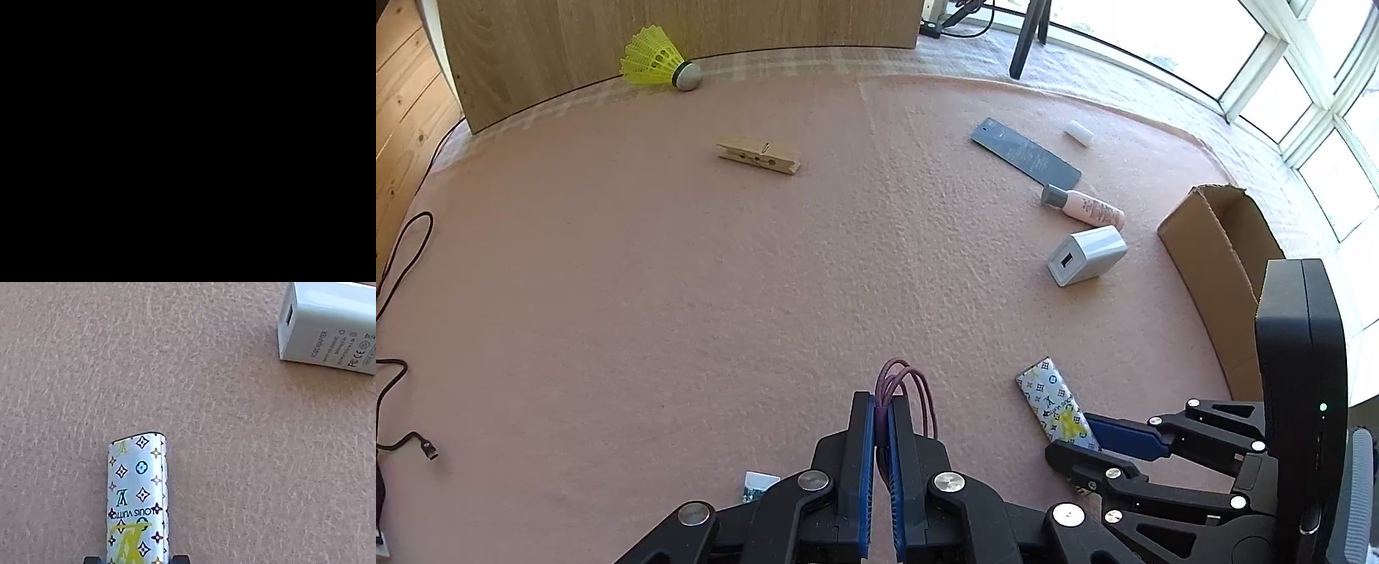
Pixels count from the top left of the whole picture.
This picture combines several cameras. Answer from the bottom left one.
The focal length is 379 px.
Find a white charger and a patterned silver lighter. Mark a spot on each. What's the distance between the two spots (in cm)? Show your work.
White charger: pixel (340, 325), depth ≈ 11.2 cm
Patterned silver lighter: pixel (136, 529), depth ≈ 11.8 cm
Difference across the image ≈ 10.1 cm
Depth difference = 11.8 - 11.2 = 0.6 cm
Total distance = √(difference across the image² + depth difference²) = √(10.1² + 0.6²) = 10.1 cm
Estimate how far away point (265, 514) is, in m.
0.13
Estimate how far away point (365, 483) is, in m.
0.12
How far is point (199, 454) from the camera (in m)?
0.14
